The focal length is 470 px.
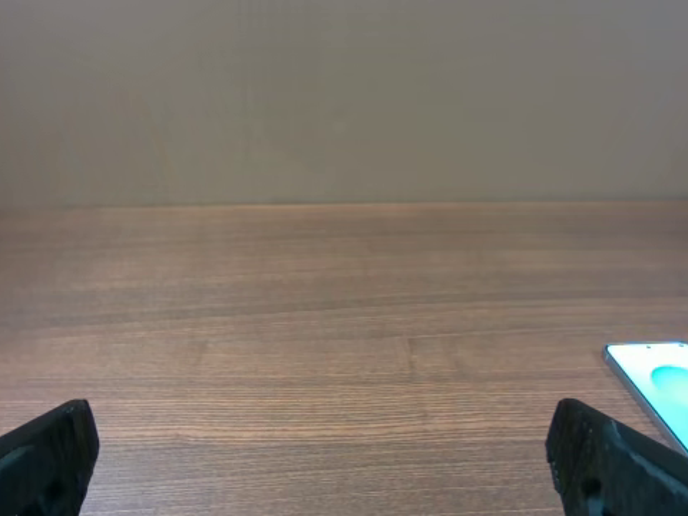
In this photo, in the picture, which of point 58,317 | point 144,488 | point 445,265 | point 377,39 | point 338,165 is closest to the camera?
point 144,488

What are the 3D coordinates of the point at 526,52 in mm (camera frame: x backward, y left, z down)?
(-551, -214, -241)

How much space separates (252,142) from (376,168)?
0.162 metres

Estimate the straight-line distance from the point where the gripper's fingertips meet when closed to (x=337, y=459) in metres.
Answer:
0.209

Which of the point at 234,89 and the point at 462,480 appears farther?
the point at 234,89

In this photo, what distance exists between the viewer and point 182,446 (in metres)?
0.289

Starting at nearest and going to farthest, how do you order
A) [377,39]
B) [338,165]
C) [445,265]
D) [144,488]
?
[144,488]
[445,265]
[377,39]
[338,165]

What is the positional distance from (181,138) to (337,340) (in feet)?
1.163

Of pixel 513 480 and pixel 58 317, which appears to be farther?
pixel 58 317

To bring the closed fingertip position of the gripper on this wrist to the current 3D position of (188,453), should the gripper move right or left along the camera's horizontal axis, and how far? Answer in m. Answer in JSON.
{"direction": "left", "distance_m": 0.093}

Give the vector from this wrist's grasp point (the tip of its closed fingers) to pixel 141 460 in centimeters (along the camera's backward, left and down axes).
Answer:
(-18.4, 12.0, 9.1)

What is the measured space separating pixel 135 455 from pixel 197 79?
16.86 inches

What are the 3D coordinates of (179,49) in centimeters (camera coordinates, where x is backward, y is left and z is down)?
(-52.8, 19.0, -24.1)

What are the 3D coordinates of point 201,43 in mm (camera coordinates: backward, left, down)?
(-527, 164, -246)

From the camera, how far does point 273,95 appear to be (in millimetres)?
559

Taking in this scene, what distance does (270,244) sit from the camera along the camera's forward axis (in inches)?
20.75

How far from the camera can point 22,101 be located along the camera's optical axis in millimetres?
545

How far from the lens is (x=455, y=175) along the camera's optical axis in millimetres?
623

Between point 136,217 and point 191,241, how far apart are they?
4.41 inches

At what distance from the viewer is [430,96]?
57.0 centimetres

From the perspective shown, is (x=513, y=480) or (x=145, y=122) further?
(x=145, y=122)

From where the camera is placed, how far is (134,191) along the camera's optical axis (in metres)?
0.609

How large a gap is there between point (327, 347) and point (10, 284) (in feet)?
1.088

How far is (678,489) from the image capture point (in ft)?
0.209

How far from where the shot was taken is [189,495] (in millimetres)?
261

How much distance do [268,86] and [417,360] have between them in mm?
373

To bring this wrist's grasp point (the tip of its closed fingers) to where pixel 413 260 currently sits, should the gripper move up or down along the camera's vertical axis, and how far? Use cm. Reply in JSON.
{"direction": "up", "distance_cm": 3.2}
